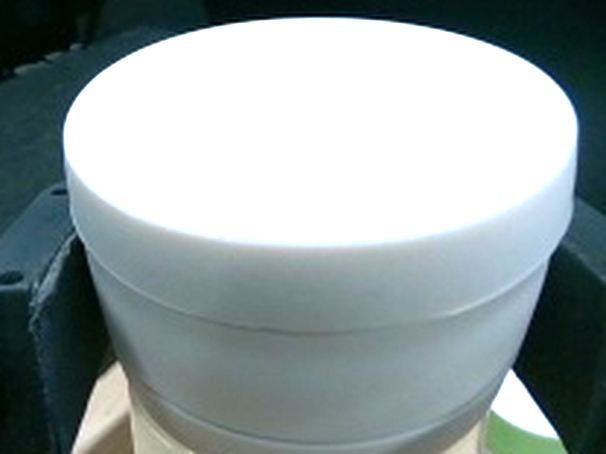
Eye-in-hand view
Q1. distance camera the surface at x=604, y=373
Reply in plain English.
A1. The surface at x=604, y=373 is at a depth of 0.079 m.

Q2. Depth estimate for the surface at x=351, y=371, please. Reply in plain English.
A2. The range from the camera to the surface at x=351, y=371 is 0.067 m.

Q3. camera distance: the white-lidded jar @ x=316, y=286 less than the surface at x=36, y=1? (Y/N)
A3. Y

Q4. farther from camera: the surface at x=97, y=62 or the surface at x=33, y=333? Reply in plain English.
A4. Out of the surface at x=97, y=62 and the surface at x=33, y=333, the one further from the camera is the surface at x=97, y=62.

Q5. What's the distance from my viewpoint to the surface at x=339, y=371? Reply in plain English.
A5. The camera is separated from the surface at x=339, y=371 by 0.067 m.

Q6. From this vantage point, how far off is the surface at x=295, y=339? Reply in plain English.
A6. The picture puts the surface at x=295, y=339 at a depth of 0.064 m.

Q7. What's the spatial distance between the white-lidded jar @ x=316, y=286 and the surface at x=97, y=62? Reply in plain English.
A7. The vector from the white-lidded jar @ x=316, y=286 to the surface at x=97, y=62 has a length of 0.339 m.

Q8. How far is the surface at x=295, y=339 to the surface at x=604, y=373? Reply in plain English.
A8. The segment joining the surface at x=295, y=339 and the surface at x=604, y=373 has a length of 0.040 m.

